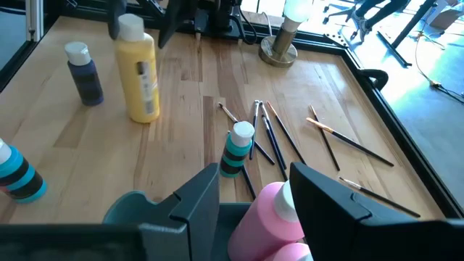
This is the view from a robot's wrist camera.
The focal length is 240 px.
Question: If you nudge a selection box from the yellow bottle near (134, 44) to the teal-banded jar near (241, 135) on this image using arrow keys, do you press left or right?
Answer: right

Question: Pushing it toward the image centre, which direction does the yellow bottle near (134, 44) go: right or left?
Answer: right

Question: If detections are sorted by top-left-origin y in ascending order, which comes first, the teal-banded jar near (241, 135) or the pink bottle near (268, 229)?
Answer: the teal-banded jar

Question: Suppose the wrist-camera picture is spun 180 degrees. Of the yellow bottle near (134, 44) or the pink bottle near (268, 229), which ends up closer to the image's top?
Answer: the pink bottle

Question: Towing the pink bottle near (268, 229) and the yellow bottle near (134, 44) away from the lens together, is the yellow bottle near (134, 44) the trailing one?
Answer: no

